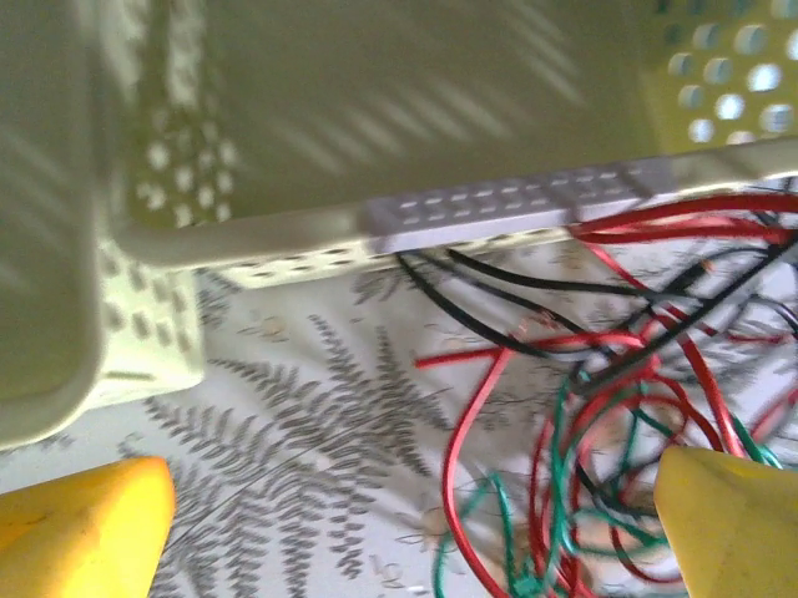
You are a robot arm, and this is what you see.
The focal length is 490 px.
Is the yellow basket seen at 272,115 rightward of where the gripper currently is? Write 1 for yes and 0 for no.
0
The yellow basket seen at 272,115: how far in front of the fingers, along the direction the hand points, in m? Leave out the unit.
0.156
